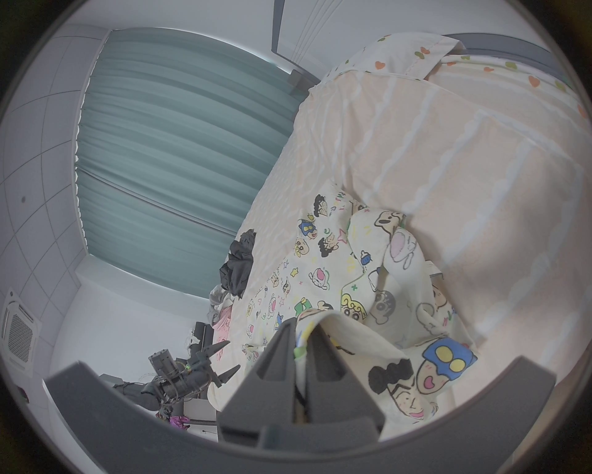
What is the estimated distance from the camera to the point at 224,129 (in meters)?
1.205

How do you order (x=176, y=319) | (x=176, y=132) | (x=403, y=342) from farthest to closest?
(x=176, y=319) > (x=176, y=132) > (x=403, y=342)

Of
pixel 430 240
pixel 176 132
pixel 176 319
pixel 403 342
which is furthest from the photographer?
pixel 176 319

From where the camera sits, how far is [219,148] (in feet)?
4.249

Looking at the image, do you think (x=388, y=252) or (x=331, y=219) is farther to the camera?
(x=331, y=219)

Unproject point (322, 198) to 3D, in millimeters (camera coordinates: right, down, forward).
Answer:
(51, -71, 292)

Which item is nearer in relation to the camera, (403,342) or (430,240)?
(403,342)

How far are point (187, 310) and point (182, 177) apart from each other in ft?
6.873

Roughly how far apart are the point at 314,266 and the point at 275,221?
37.9 centimetres

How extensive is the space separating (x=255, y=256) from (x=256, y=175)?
1.090 m

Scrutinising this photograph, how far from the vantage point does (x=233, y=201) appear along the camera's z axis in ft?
5.425

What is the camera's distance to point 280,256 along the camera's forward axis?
1.556ft

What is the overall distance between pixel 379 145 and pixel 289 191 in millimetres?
437

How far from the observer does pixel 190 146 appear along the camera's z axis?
3.973ft

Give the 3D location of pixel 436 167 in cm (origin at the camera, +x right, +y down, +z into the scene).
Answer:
(17.8, -8.8, 14.9)

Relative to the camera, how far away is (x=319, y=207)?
0.305m

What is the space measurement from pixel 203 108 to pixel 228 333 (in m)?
1.733

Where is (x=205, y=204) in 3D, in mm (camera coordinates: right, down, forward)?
(-999, -359, 1596)

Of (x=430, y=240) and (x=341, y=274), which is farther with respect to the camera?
(x=341, y=274)

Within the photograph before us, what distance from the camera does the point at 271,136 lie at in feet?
4.370

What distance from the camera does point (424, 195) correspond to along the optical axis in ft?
0.536

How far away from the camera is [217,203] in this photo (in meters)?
1.622

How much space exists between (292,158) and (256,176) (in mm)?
890
